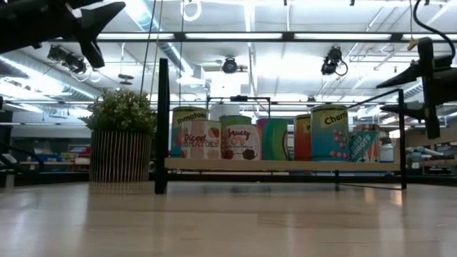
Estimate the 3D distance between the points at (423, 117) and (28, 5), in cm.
65.6
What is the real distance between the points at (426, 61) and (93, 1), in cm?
53.2
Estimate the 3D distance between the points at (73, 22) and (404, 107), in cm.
59.1
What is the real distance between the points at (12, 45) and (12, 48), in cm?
0.9
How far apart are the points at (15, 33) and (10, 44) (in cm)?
2.1
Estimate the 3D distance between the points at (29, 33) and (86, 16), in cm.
8.1
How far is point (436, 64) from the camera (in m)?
0.504
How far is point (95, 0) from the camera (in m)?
0.392
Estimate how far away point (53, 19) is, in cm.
37.8
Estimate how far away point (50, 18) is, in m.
0.375
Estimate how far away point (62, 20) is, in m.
0.420
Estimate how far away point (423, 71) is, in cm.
46.1
